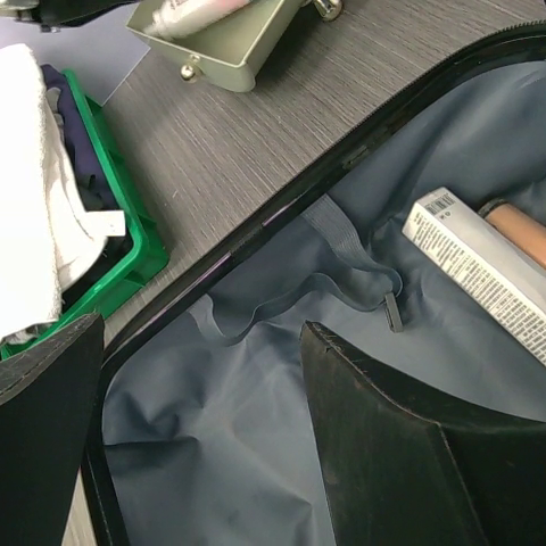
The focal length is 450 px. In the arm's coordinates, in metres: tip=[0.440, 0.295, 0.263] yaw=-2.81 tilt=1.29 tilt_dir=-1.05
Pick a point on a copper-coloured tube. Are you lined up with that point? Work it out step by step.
Copper-coloured tube: at (531, 239)
Where the gripper would land if lowered straight down: (372, 388)
Gap right in the image: about 0.113 m
Gap up in the image: about 0.084 m
Image right, in the arm's axes = (cos(yaw), sin(yaw)) = (cos(-2.81), sin(-2.81)) = (-0.946, -0.326)
Image up, in the arm's axes = (-sin(yaw), cos(yaw)) = (0.326, -0.946)
Move = gap right * image right + gap up * image up = 0.113 * (-0.946, -0.326) + 0.084 * (0.326, -0.946) = (-0.080, -0.116) m
Goal = tip + move = (0.440, 0.295) + (-0.080, -0.116) = (0.360, 0.179) m
Length of the move = sqrt((-0.080)^2 + (-0.116)^2) = 0.141 m
Lined up (within 0.02 m)? 0.141 >= 0.02, so no
